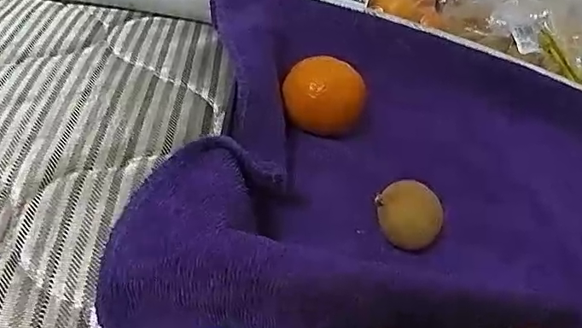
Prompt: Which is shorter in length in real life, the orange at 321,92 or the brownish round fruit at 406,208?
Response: brownish round fruit

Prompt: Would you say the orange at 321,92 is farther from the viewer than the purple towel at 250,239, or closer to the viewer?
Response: farther

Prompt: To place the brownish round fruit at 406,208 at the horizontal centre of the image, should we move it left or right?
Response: left

